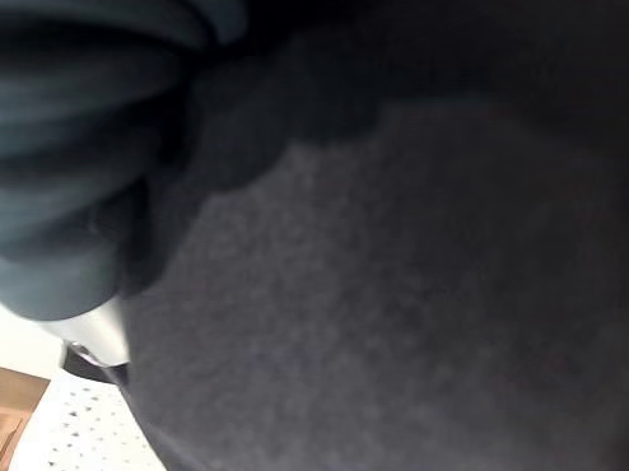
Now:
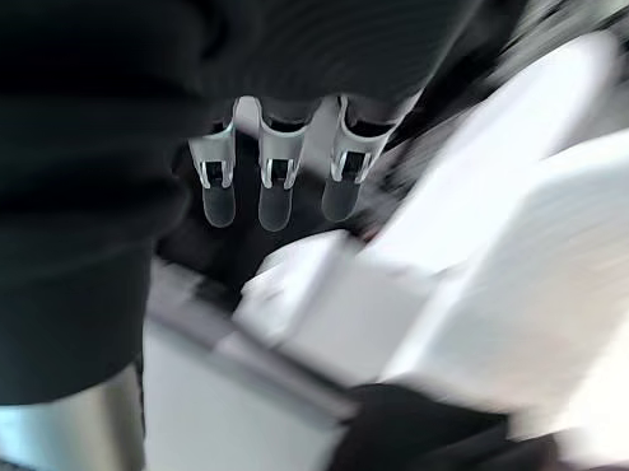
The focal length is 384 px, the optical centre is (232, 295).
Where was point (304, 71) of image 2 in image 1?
on the gripper
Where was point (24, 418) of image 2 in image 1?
moved
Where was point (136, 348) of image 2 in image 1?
on the gripper
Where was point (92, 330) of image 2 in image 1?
on the gripper
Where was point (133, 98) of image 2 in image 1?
on the gripper
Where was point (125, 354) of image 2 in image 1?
on the gripper
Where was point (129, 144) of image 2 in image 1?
on the gripper
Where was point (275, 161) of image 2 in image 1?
moved
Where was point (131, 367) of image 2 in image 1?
on the gripper
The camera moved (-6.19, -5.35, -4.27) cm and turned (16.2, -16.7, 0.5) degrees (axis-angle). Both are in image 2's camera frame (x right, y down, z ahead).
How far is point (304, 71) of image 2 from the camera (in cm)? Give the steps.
Same point in image 1: it moves with the camera, so can't triangulate
Depth by eye ≈ 6.3 cm
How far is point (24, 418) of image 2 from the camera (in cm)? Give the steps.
Same point in image 1: it moved, so can't triangulate
Depth by eye ≈ 6.7 cm
